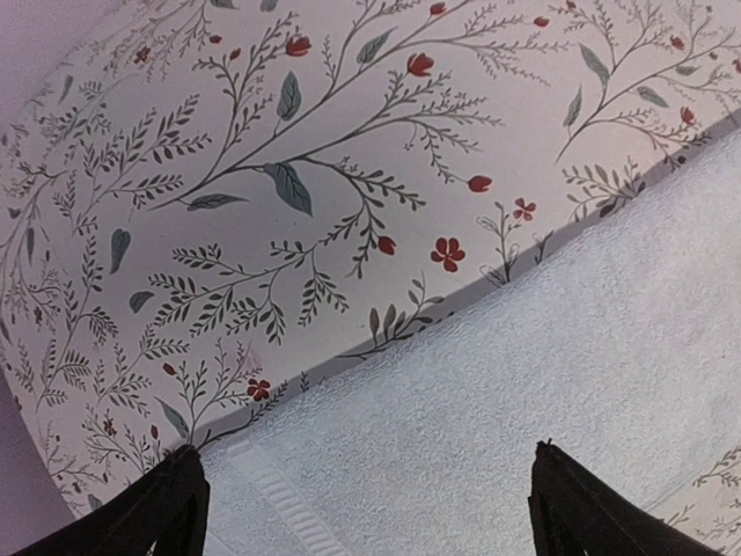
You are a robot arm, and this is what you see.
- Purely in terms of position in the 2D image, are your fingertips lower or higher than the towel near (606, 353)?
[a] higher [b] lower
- [b]
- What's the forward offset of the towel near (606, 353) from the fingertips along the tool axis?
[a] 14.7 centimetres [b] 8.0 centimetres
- [b]
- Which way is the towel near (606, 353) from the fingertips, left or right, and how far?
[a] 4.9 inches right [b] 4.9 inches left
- [a]
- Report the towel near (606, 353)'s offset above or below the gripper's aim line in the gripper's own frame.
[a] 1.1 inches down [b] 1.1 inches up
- [a]
